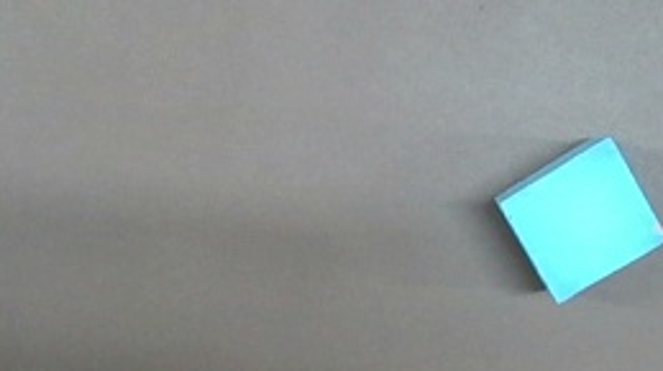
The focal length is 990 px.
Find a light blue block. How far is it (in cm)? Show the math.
Location: (582, 218)
Edges: (524, 251), (637, 185)
Apparent size = sqrt((637 - 524)^2 + (251 - 185)^2) = 131 px
Actual size: about 6.2 cm
Depth = focal length * actual size / apparent size = 990 * 6.2 / 131 = 46.9 cm
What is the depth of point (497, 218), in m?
0.54
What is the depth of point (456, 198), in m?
0.54
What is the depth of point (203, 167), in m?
0.54
